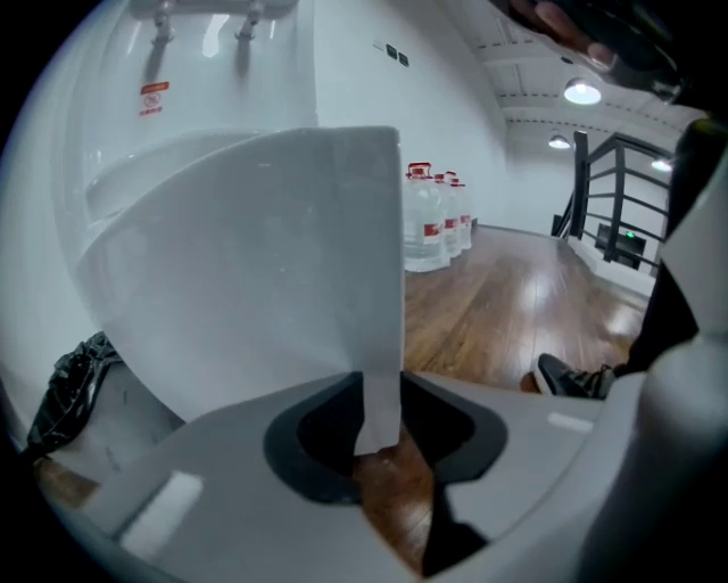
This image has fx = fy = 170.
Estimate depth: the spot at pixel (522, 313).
47.9 cm.

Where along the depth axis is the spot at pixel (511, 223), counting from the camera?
216.2 cm.

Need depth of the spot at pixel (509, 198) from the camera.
201.4 cm.

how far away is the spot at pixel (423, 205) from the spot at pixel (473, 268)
43.7 cm.

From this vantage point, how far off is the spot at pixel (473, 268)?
85.6 cm.

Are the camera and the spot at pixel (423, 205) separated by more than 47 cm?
Yes.

